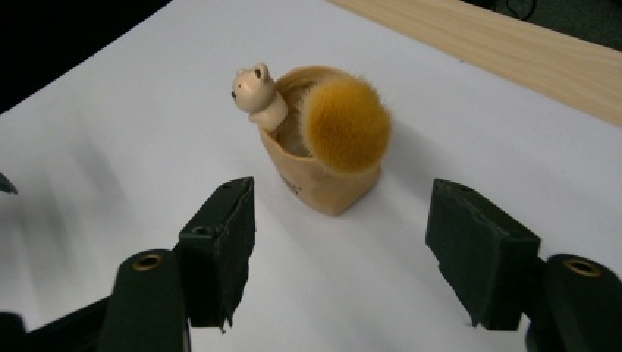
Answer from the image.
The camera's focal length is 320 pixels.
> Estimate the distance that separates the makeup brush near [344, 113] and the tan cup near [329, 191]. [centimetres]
11.5
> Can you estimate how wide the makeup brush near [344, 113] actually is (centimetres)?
2.9
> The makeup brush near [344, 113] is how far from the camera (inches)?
3.8
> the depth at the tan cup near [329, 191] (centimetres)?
20.9
